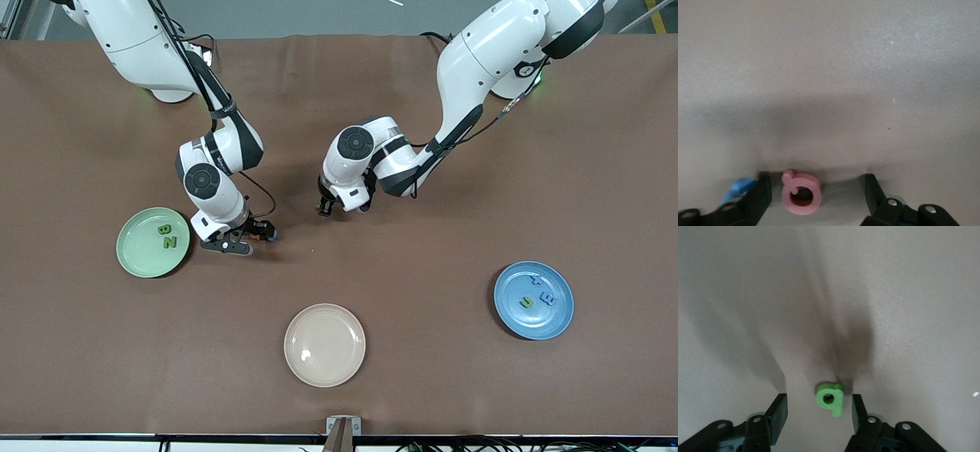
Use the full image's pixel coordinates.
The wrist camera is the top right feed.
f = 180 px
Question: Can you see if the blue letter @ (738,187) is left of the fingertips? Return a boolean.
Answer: True

